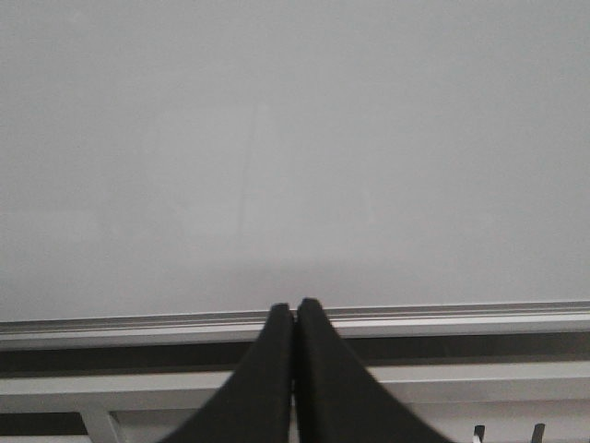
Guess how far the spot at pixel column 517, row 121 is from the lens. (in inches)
I'd say 8.9 inches.
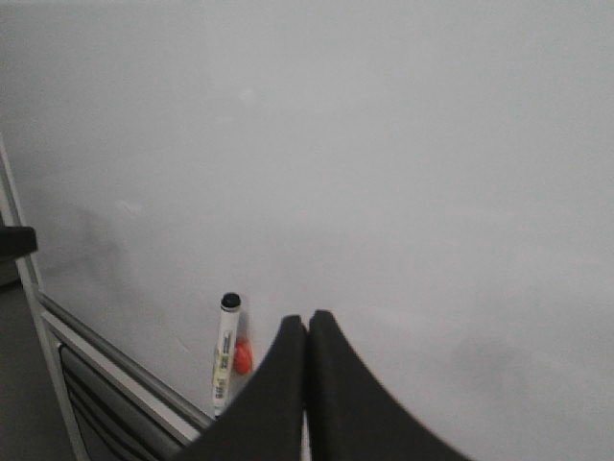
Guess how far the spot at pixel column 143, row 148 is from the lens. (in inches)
I'd say 16.5 inches.
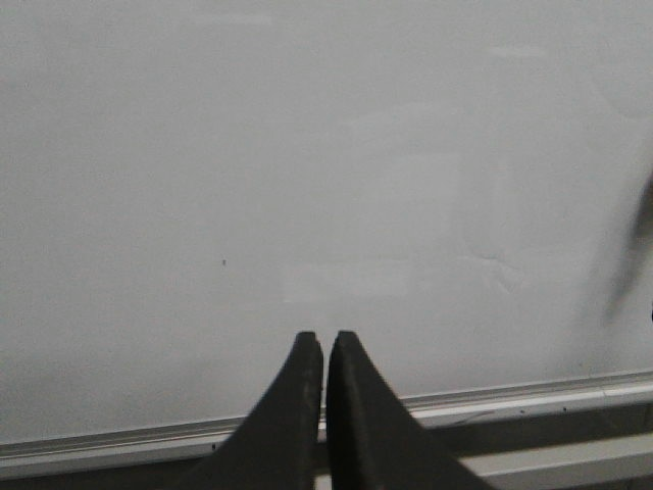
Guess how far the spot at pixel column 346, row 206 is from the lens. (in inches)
I'd say 8.7 inches.
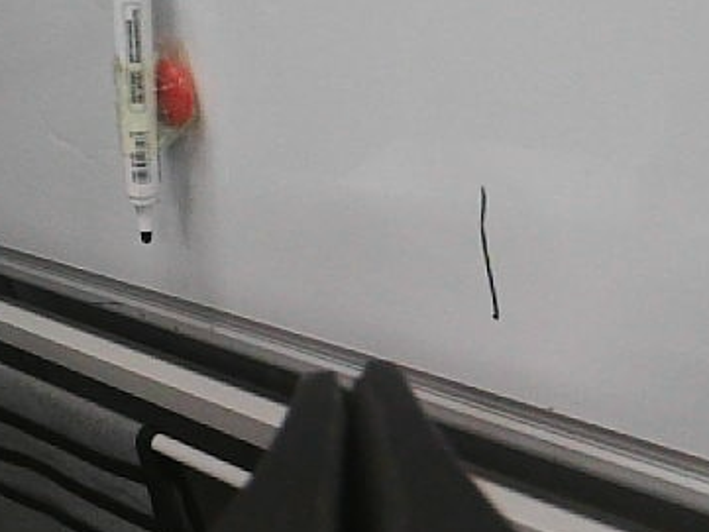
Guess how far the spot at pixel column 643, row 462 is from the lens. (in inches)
I'd say 13.4 inches.
